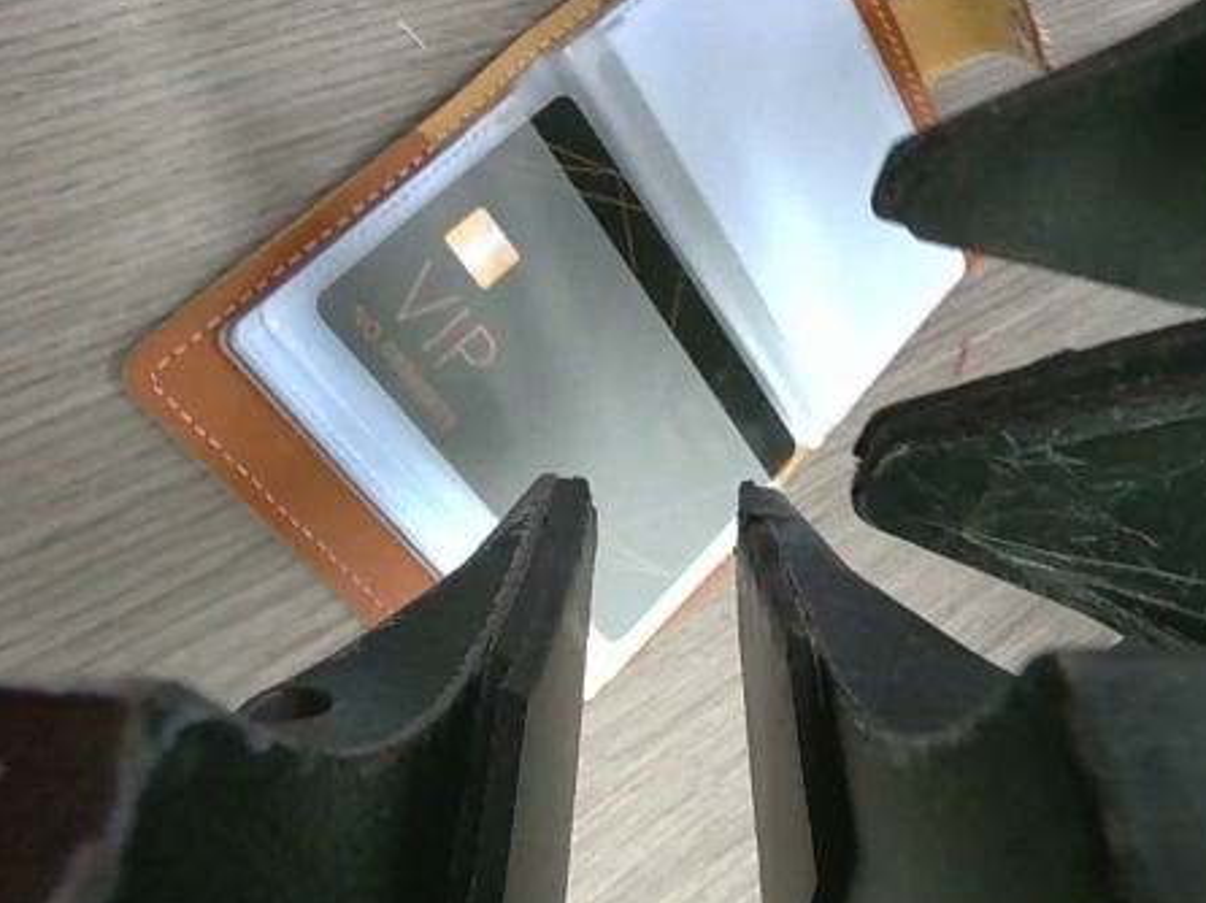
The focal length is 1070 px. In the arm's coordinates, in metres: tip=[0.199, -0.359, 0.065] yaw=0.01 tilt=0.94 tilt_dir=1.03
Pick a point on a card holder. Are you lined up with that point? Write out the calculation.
Card holder: pixel (744, 68)
Spot straight below the gripper: (521, 461)
Offset right in the picture ≈ 0.045 m
Offset up in the picture ≈ 0.070 m
Picture right, in the arm's axes = (cos(yaw), sin(yaw)) = (cos(0.01), sin(0.01)) = (1.000, 0.010)
Picture up, in the arm's axes = (-sin(yaw), cos(yaw)) = (-0.010, 1.000)
Move = offset right × picture right + offset up × picture up = 0.045 × (1.000, 0.010) + 0.070 × (-0.010, 1.000) = (0.044, 0.070) m
Target = tip + move = (0.199, -0.359) + (0.044, 0.070) = (0.243, -0.289) m
Length of the move = √(0.044² + 0.070²) = 0.083 m
Lined up (within 0.02 m)? 0.083 ≥ 0.02, so no
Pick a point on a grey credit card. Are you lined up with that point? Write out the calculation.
Grey credit card: pixel (504, 320)
Spot straight below the gripper: (521, 461)
Offset right in the picture ≈ -0.004 m
Offset up in the picture ≈ 0.024 m
Picture right, in the arm's axes = (cos(yaw), sin(yaw)) = (cos(0.01), sin(0.01)) = (1.000, 0.010)
Picture up, in the arm's axes = (-sin(yaw), cos(yaw)) = (-0.010, 1.000)
Move = offset right × picture right + offset up × picture up = -0.004 × (1.000, 0.010) + 0.024 × (-0.010, 1.000) = (-0.004, 0.024) m
Target = tip + move = (0.199, -0.359) + (-0.004, 0.024) = (0.195, -0.335) m
Length of the move = √((-0.004)² + 0.024²) = 0.024 m
Lined up (within 0.02 m)? 0.024 ≥ 0.02, so no
